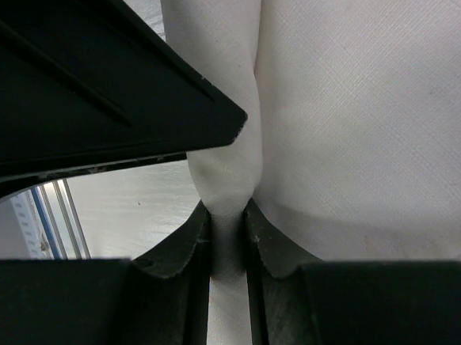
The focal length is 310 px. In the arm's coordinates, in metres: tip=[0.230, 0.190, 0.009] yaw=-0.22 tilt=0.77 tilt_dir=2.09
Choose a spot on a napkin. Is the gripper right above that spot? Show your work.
Napkin: at (222, 163)
Spot straight below the gripper: (236, 201)
Gap right in the image ≈ 0.005 m (measured in the arm's xy plane; from this camera angle, the point appears left of the landing spot)
Gap up in the image ≈ 0.026 m
Image right, in the arm's axes = (cos(yaw), sin(yaw)) = (cos(-0.22), sin(-0.22)) = (0.976, -0.218)
Image up, in the arm's axes = (-sin(yaw), cos(yaw)) = (0.218, 0.976)
Move = gap right * image right + gap up * image up = 0.005 * (0.976, -0.218) + 0.026 * (0.218, 0.976) = (0.011, 0.024) m
Goal = tip + move = (0.230, 0.190) + (0.011, 0.024) = (0.241, 0.214) m
Length of the move = sqrt(0.011^2 + 0.024^2) = 0.026 m
Lined up (within 0.02 m)? 0.026 >= 0.02, so no
